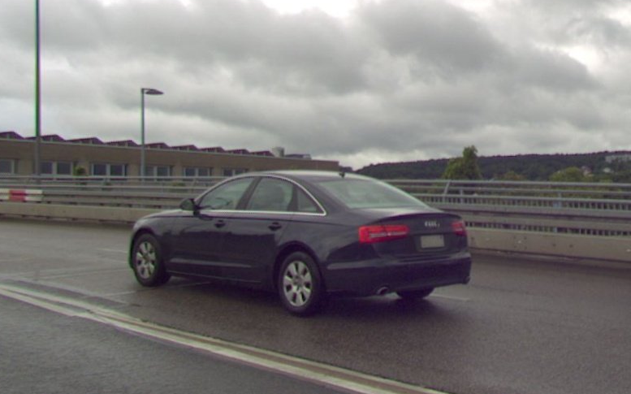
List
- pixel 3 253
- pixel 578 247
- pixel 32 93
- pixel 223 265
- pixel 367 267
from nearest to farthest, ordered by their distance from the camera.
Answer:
1. pixel 367 267
2. pixel 223 265
3. pixel 578 247
4. pixel 3 253
5. pixel 32 93

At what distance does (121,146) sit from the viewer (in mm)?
75720

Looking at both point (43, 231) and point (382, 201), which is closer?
point (382, 201)

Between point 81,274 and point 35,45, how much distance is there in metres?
16.5

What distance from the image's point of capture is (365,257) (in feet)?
25.5

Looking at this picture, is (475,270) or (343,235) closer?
(475,270)

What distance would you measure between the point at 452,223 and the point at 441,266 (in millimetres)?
368

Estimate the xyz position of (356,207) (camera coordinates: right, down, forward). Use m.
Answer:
(0.41, 0.09, 7.77)

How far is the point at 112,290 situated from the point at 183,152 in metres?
72.2

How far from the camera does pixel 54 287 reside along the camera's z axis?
35.6 ft

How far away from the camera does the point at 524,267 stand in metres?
7.30

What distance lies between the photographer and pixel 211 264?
9.52 metres

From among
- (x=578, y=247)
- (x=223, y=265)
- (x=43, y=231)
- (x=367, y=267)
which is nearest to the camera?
(x=367, y=267)

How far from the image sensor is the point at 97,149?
2797 inches

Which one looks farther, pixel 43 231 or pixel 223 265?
pixel 43 231

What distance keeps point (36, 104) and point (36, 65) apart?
1186 mm

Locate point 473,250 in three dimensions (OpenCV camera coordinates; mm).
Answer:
(1409, 471, 7136)

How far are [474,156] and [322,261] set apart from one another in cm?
1065

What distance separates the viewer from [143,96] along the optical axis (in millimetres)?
30357

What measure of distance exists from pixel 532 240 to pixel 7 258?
401 inches

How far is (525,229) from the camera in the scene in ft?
24.4

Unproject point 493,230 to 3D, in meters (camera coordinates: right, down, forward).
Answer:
(1.62, 0.30, 7.22)

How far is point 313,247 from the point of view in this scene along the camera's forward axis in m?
8.14
